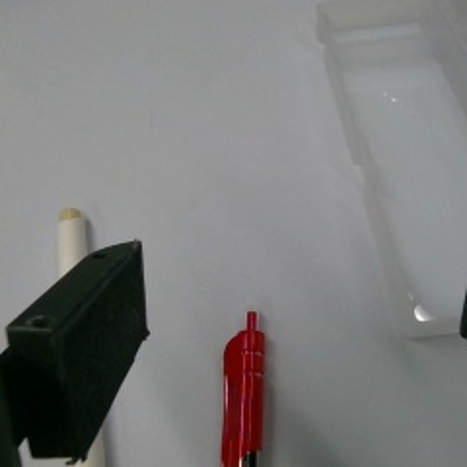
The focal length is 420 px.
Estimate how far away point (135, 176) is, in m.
0.223
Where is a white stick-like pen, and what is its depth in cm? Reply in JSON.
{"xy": [72, 234], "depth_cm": 19.4}
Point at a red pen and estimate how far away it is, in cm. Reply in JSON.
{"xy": [244, 359], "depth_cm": 16.0}
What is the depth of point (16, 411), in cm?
6.7
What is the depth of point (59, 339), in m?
0.063
